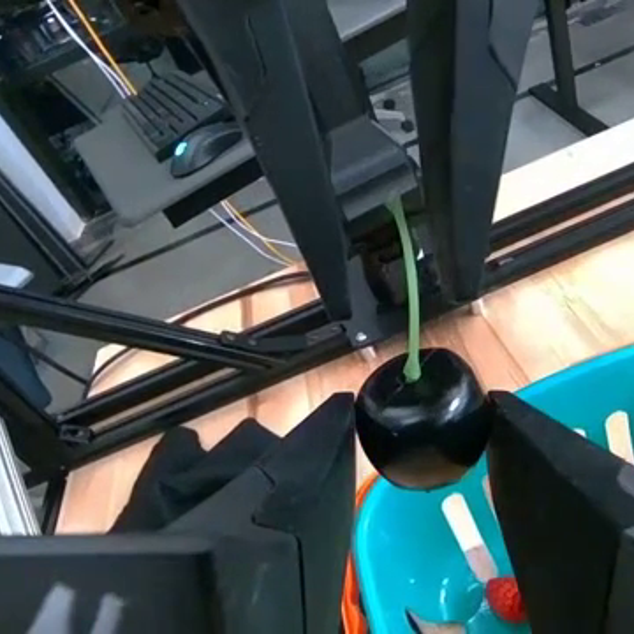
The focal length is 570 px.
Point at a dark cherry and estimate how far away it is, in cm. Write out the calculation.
Location: (423, 420)
Endpoints: (393, 360), (453, 481)
Size in pixels = sqrt((453 - 393)^2 + (481 - 360)^2) = 135 px
True size: about 2.3 cm
Depth = focal length * true size / size in pixels = 570 * 2.3 / 135 = 9.7 cm
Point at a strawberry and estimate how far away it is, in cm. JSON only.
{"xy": [501, 590], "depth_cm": 31.4}
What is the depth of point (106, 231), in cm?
330.1
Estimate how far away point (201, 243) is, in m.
2.900
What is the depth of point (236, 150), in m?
0.887
